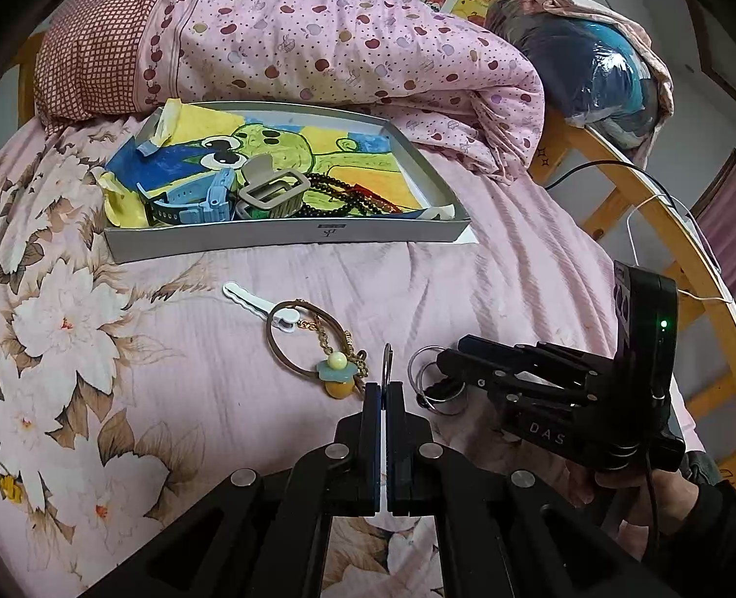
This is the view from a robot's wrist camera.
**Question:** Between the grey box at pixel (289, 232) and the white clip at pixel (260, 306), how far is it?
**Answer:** About 2.6 inches.

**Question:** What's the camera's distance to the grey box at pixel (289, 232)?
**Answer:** About 8.8 inches.

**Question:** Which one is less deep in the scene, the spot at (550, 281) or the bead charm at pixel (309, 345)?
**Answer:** The bead charm at pixel (309, 345).

